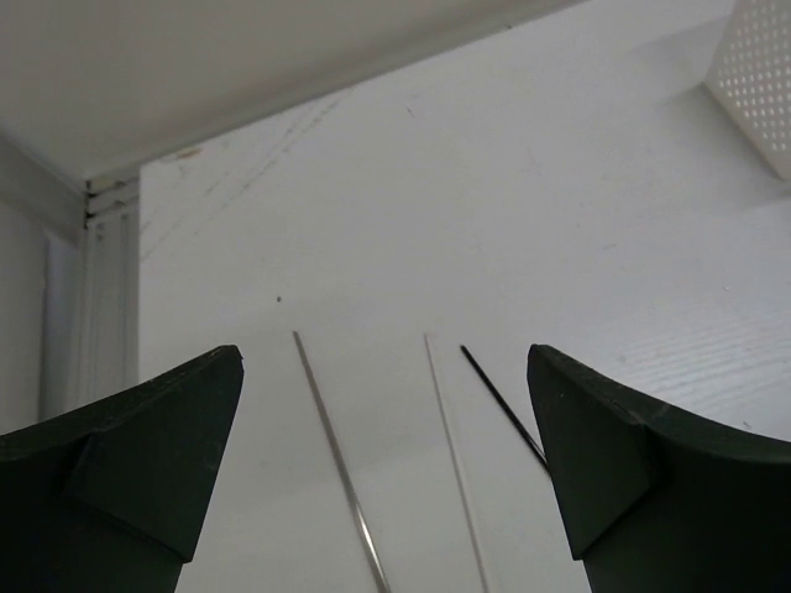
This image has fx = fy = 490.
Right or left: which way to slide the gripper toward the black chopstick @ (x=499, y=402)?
right
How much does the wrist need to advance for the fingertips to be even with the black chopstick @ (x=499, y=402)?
about 2.9 inches
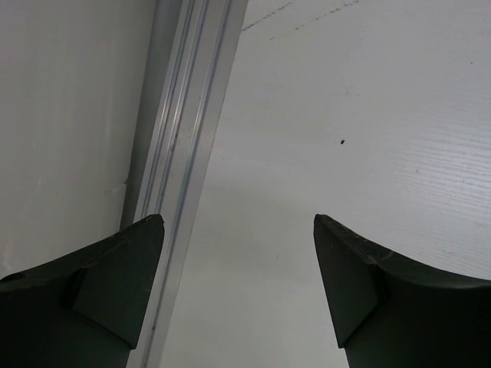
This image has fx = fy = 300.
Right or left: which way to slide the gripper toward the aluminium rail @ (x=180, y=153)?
left
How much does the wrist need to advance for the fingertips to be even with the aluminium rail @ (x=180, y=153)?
about 7.1 inches
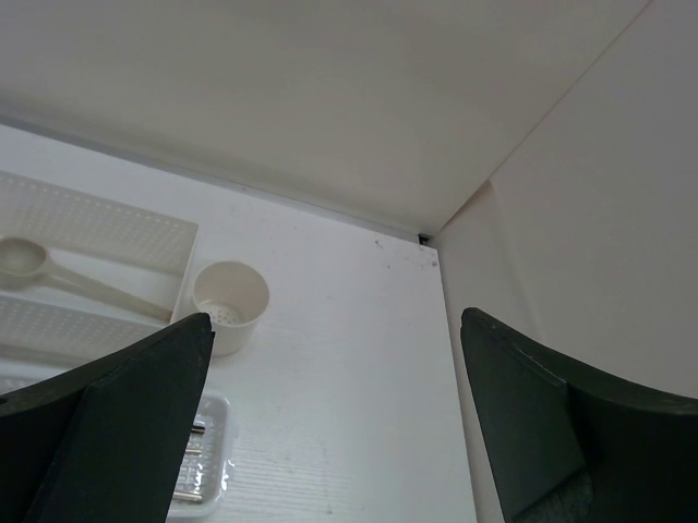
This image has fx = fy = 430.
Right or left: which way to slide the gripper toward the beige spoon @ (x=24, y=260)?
left
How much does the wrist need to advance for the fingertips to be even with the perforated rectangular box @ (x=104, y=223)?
about 8.9 inches
